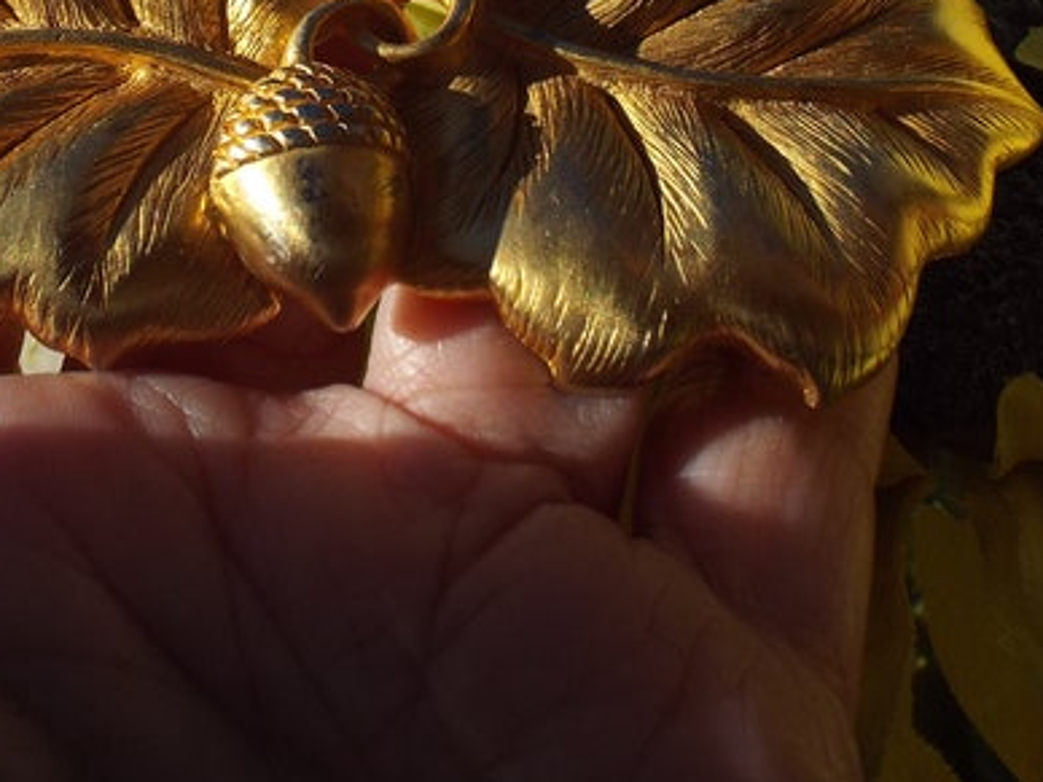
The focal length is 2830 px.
Would the gold acorn at column 315, row 186 make it through a 1 inch-wide passage? Reply YES or NO. Answer: YES.
Can u tell how long the gold acorn at column 315, row 186 is
In inches, please. Answer in a sentence. Answer: The span of the gold acorn at column 315, row 186 along its longest direction is 0.8 inches.
What depth would a depth sensor at the camera report for the oak leaf shaped buckle at column 350, row 84 in inches? Answer in a sentence. Answer: The distance from the camera to the oak leaf shaped buckle at column 350, row 84 is 8.0 inches.
